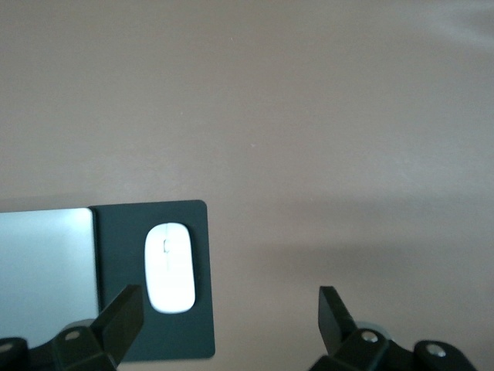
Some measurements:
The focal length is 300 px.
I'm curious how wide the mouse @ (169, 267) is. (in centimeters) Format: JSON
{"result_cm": 6.0}
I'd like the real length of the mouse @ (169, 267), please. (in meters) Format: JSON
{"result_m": 0.114}
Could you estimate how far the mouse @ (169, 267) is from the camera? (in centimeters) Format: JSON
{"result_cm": 37.6}
